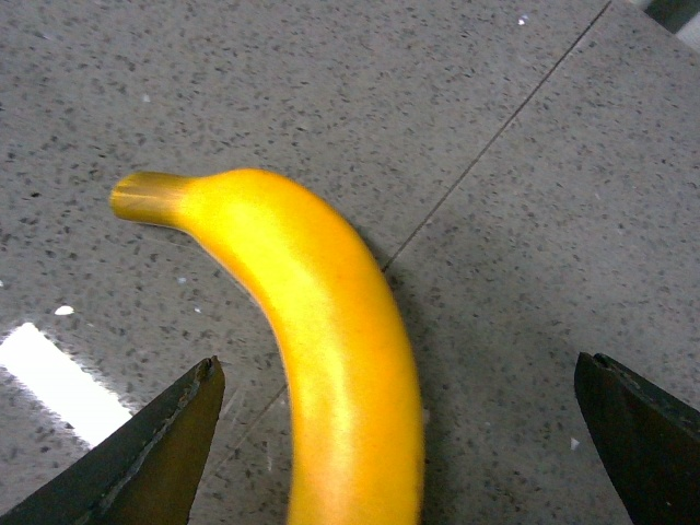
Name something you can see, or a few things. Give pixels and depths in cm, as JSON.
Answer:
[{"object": "banana", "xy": [341, 317], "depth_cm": 11.7}]

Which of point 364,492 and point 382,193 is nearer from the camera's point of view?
point 364,492

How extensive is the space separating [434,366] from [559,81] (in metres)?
0.14

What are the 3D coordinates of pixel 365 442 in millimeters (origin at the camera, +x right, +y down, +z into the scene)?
(4, 44, 109)

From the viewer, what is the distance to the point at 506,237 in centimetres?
16.9

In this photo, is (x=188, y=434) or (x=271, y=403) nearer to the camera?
(x=188, y=434)

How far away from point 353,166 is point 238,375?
87 millimetres

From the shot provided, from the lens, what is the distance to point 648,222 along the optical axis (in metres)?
0.18

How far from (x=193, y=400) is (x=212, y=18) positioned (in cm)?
16.1

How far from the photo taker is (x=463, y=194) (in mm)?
171

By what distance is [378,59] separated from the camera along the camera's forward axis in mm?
182

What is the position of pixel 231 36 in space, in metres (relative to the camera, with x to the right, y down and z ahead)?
(-0.049, -0.094, 0.176)

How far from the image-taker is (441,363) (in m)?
0.15

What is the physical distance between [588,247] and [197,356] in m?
0.15

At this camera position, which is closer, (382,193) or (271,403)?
(271,403)

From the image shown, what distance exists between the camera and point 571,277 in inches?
6.60

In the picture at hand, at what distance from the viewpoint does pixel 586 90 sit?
19.1cm

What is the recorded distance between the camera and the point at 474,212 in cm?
17.0
